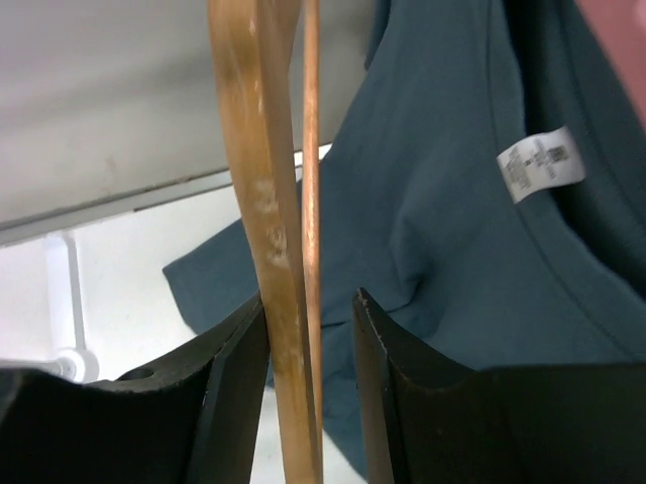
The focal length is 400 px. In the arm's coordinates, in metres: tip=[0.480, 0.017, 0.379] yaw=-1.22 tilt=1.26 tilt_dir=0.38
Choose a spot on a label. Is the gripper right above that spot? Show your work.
Label: at (541, 161)
Going straight down, the gripper lands at: (311, 296)
Offset right in the image ≈ 0.101 m
Offset up in the image ≈ 0.061 m
Image right, in the arm's axes = (cos(yaw), sin(yaw)) = (cos(-1.22), sin(-1.22)) = (0.344, -0.939)
Image up, in the arm's axes = (-sin(yaw), cos(yaw)) = (0.939, 0.344)
Move = offset right × image right + offset up × image up = 0.101 × (0.344, -0.939) + 0.061 × (0.939, 0.344) = (0.092, -0.074) m
New position = tip + move = (0.480, 0.017) + (0.092, -0.074) = (0.572, -0.057) m
Distance to move = √(0.092² + (-0.074)²) = 0.118 m
Lined up (within 0.02 m)? 0.118 ≥ 0.02, so no
